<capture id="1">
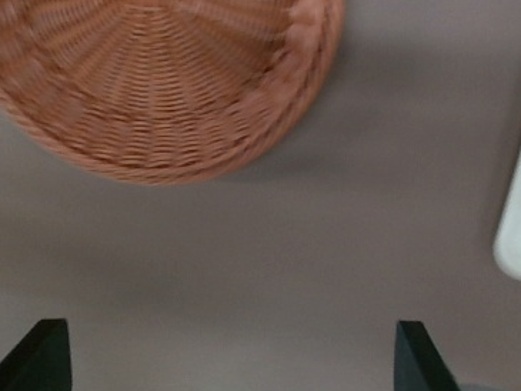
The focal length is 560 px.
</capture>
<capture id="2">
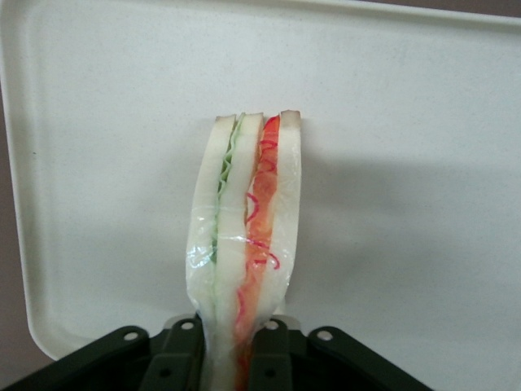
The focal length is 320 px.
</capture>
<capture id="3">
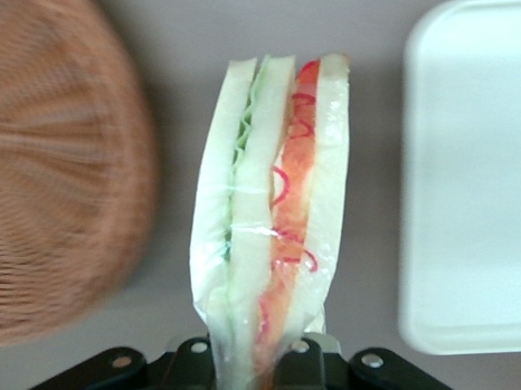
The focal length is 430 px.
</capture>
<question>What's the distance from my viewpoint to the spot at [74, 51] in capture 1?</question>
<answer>45.2 centimeters.</answer>
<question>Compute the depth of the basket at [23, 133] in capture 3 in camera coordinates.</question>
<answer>29.9 centimeters.</answer>
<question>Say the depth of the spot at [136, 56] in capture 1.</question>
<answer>43.9 centimeters.</answer>
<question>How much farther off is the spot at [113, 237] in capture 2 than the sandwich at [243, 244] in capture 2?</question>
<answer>10.0 centimeters.</answer>
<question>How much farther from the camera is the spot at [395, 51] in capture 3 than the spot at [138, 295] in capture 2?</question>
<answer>3.5 centimeters.</answer>
